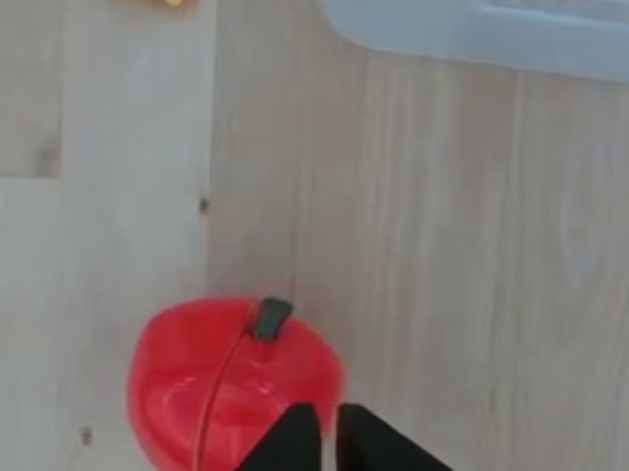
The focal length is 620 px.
remaining fingertip advance to the red fruit (inches): 1.8
the red fruit horizontal side vs hand: left
